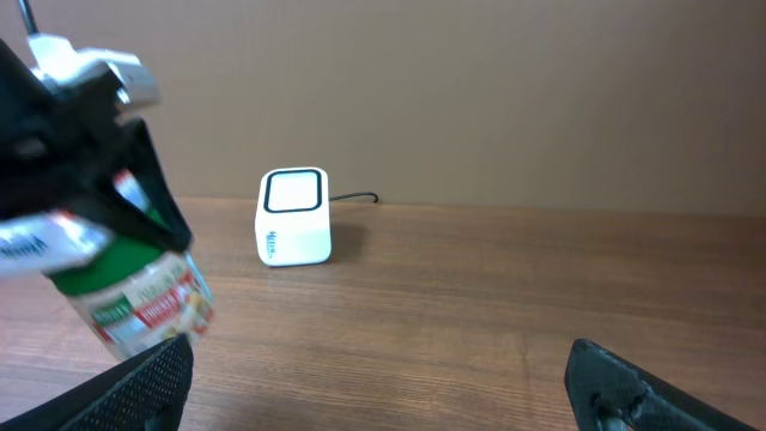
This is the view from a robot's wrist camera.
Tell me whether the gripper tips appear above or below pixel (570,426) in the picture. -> The gripper tips appear above pixel (570,426) in the picture.
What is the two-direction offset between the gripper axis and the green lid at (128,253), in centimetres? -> It's 13.2 centimetres left and 3.1 centimetres down in the gripper's frame.
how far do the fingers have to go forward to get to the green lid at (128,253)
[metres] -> The green lid at (128,253): 0.103 metres.
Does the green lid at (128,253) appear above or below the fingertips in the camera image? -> The green lid at (128,253) appears above the fingertips in the camera image.
